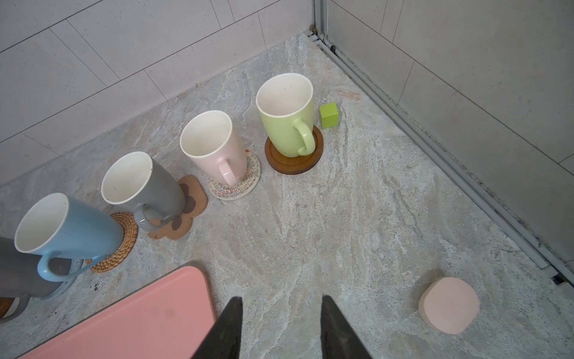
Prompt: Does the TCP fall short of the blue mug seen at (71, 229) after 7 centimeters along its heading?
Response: Yes

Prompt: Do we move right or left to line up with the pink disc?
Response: right

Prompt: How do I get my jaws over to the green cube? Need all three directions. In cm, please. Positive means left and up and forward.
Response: [-8.6, +3.9, +31.5]

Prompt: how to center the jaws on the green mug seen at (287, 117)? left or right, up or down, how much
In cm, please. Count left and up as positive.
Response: [-1.0, +4.9]

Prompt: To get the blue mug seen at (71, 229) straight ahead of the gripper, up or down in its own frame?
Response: down

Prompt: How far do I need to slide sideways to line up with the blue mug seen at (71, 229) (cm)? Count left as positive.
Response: +29.5

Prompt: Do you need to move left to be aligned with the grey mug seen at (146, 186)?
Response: Yes

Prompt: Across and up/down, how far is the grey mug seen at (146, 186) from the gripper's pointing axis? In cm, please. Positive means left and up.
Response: [+18.2, -3.1]

